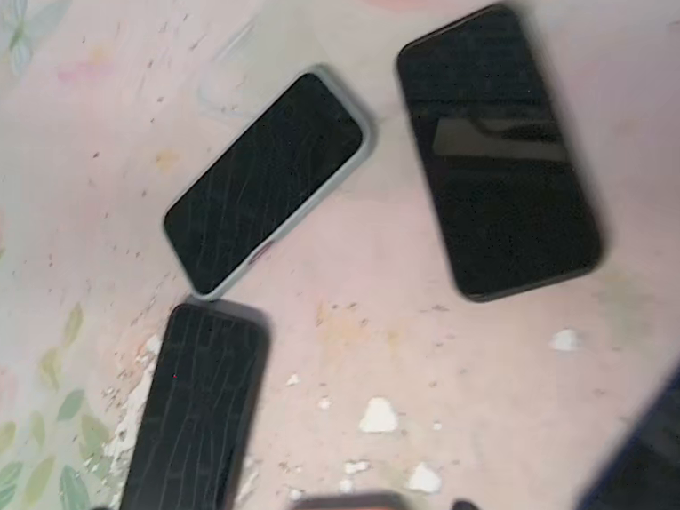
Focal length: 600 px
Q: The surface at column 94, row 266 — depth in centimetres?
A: 43.7 cm
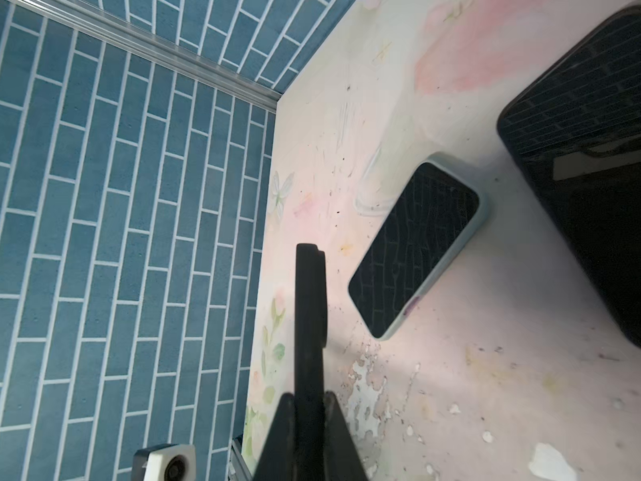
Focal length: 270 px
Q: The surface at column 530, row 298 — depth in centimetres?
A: 17.3 cm
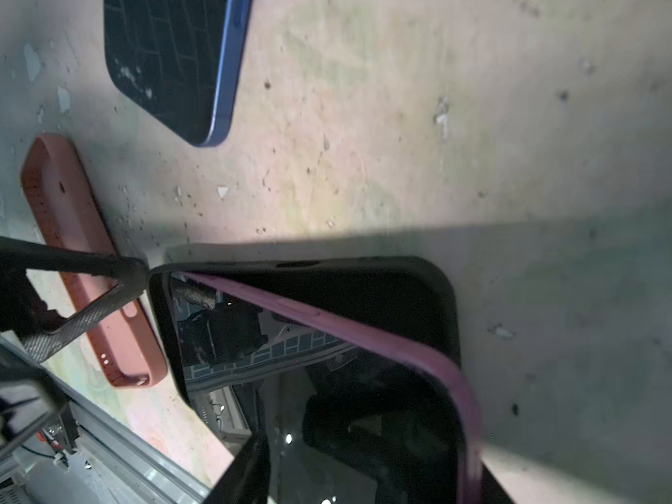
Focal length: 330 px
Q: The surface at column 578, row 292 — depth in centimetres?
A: 7.8 cm
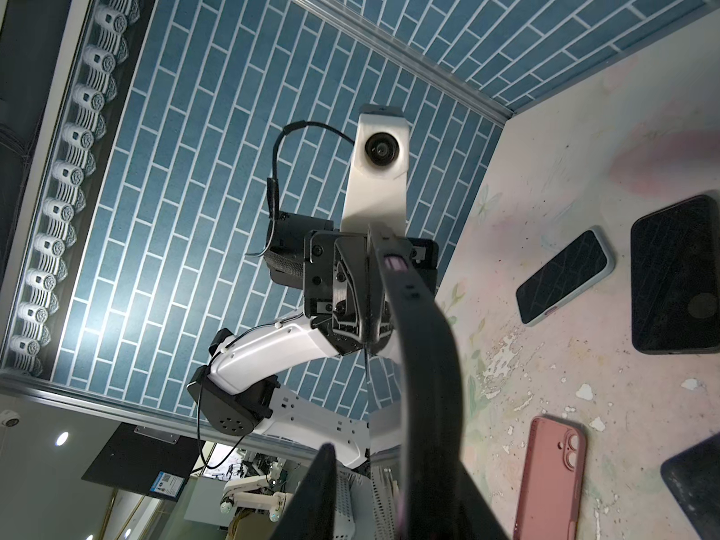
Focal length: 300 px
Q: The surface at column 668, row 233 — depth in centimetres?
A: 30.2 cm
